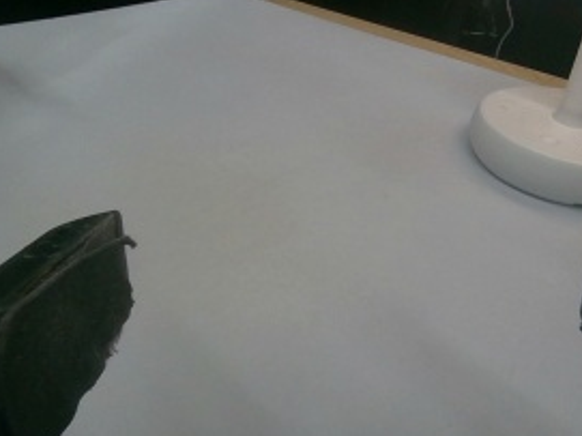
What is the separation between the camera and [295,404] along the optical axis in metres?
0.169

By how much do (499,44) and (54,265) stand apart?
1.823 meters

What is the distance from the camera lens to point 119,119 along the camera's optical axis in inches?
13.30

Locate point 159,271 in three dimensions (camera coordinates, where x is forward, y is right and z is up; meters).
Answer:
(0.220, -0.061, -0.025)

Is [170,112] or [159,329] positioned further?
[170,112]

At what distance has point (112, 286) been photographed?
0.083 metres

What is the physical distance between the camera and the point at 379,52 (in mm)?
463

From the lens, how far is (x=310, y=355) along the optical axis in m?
0.185

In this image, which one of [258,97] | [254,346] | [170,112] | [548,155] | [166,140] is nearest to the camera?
[254,346]

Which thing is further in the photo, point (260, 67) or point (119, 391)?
point (260, 67)

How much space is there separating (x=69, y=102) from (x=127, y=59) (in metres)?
0.095

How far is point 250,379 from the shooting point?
177 mm

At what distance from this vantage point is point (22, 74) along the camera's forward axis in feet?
1.302

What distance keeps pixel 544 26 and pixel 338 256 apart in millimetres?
1600

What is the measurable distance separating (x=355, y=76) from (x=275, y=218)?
214 millimetres

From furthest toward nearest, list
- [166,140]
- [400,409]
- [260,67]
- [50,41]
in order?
[50,41], [260,67], [166,140], [400,409]

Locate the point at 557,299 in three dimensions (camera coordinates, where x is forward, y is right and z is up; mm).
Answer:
(209, 122, -37)

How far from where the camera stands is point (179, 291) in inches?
8.29

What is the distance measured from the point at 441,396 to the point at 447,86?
0.988 ft

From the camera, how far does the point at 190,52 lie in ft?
1.473

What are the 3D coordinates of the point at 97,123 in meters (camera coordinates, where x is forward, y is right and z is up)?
(0.333, -0.137, 0.067)

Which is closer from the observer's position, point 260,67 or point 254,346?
point 254,346

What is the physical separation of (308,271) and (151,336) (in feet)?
0.245
